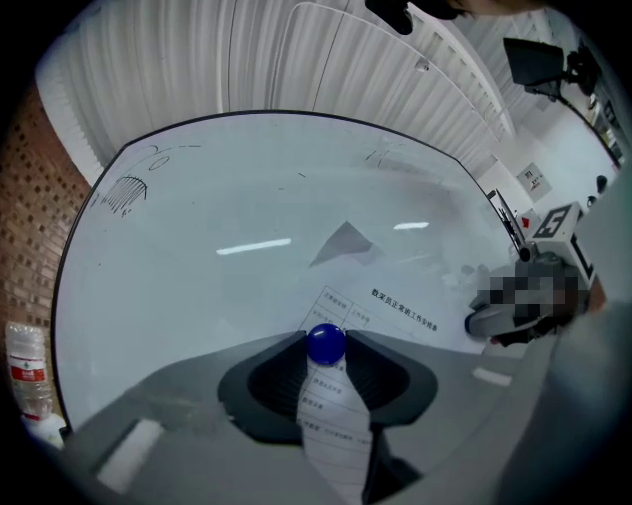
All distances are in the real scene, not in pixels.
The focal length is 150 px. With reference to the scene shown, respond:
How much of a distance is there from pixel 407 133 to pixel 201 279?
86.51 inches

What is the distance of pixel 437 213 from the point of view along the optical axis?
0.211 metres

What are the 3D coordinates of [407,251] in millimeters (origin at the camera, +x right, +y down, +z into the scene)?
(110, -1, 164)

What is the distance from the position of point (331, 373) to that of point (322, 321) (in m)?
0.046

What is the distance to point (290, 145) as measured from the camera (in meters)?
0.200

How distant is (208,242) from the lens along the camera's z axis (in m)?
0.124

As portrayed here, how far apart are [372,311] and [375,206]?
128 mm

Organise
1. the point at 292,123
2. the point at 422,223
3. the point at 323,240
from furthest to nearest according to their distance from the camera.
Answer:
the point at 292,123
the point at 422,223
the point at 323,240

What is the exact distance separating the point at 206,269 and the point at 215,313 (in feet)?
0.128

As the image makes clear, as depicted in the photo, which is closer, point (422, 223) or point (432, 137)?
point (422, 223)

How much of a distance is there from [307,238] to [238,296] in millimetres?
80

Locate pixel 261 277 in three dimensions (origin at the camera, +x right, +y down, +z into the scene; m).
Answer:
(-0.046, 0.021, 0.122)

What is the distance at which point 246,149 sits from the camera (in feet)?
0.593

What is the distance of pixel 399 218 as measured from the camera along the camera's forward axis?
0.182m

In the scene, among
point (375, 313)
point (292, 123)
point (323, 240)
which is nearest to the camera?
point (375, 313)

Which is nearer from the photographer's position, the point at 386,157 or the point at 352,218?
the point at 352,218

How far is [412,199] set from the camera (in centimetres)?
20.7

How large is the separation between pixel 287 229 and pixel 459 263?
0.256 m

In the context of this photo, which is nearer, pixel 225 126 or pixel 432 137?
pixel 225 126

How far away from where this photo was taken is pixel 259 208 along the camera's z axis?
14.7 cm

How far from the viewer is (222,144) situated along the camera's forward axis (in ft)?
0.585

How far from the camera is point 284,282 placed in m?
0.124

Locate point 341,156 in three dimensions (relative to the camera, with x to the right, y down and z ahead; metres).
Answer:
(0.039, -0.151, 0.211)
